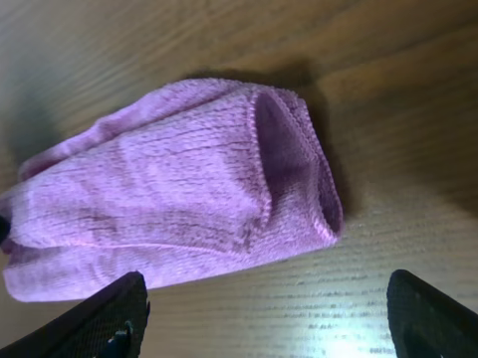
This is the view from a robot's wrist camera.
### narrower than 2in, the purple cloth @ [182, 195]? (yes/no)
No.

